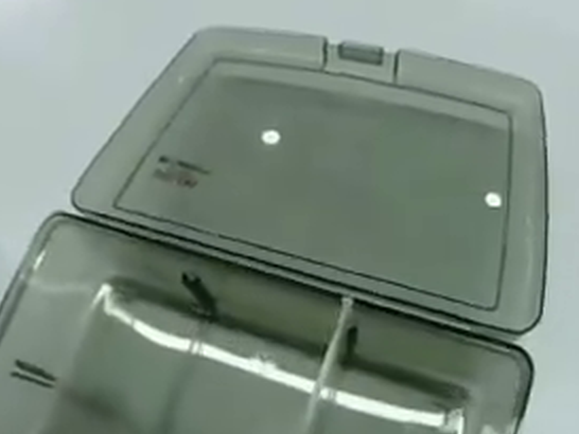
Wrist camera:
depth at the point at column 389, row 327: 126 millimetres
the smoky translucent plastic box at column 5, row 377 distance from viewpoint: 126 millimetres
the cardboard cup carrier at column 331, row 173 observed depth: Not visible
